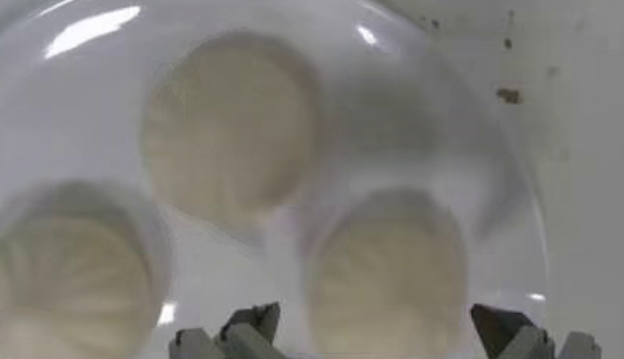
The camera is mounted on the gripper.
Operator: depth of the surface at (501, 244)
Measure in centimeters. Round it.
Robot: 26 cm.
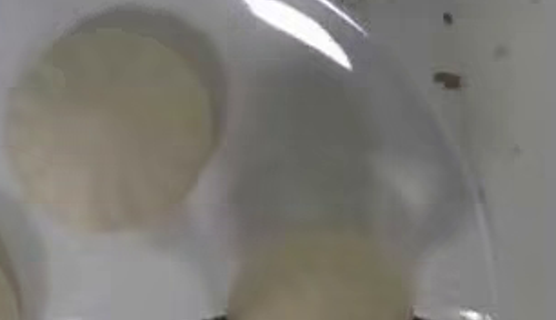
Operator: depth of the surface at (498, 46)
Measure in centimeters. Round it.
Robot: 29 cm.
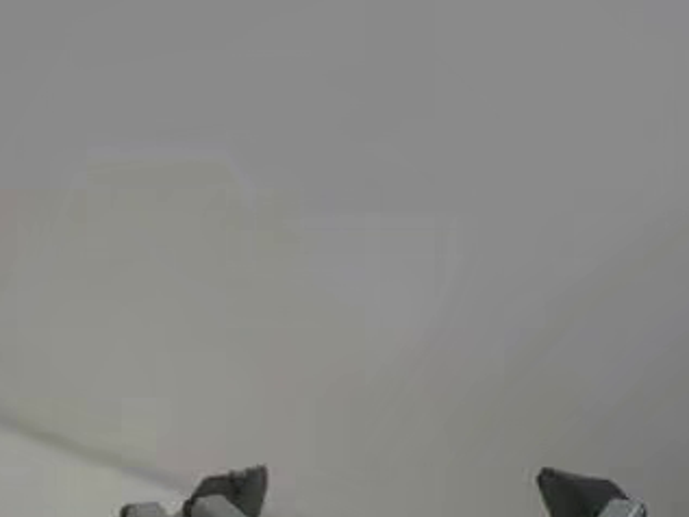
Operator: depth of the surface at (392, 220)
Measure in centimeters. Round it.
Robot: 51 cm.
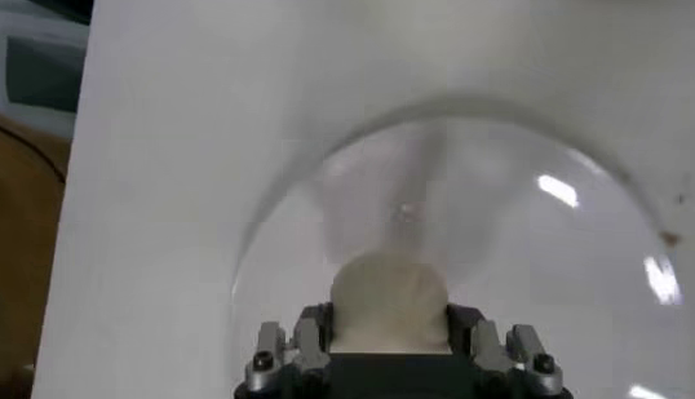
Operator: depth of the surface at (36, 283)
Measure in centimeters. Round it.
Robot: 105 cm.
